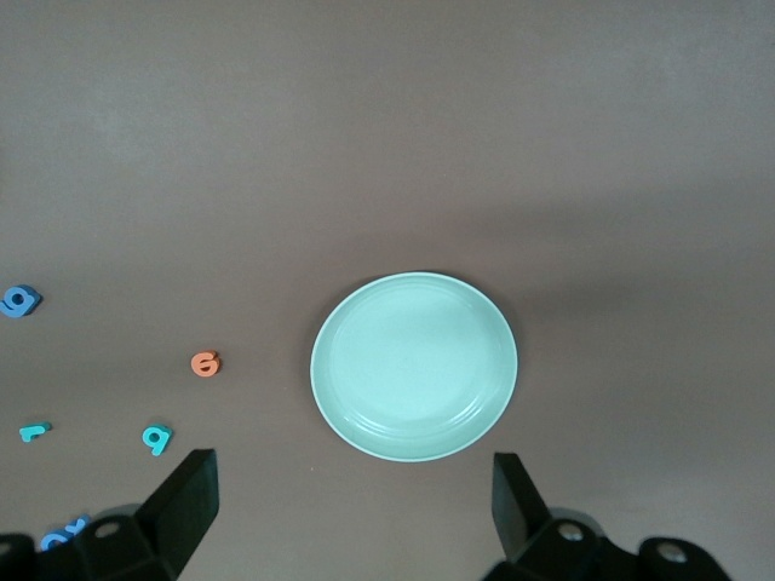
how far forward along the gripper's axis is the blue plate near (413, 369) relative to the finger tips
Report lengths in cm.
30.2 centimetres
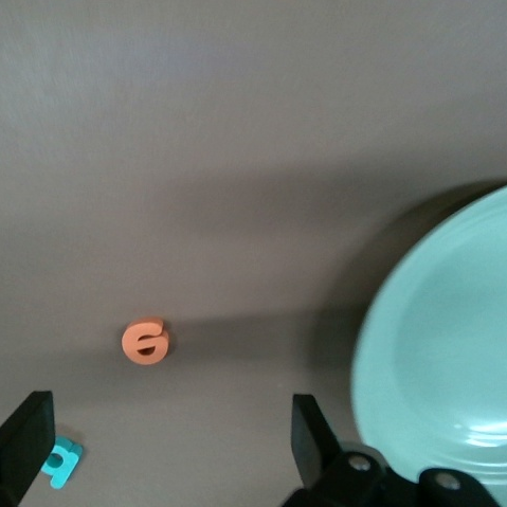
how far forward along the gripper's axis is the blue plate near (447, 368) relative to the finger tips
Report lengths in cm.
5.9 centimetres
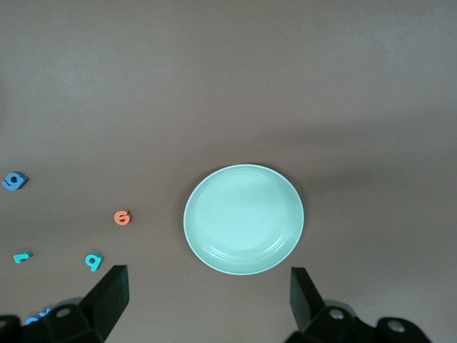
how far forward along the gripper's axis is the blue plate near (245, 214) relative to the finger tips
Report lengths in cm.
30.5 centimetres
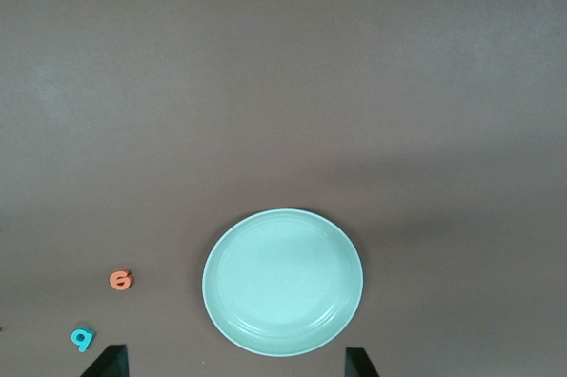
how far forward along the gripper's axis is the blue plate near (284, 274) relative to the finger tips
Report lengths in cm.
30.5 centimetres
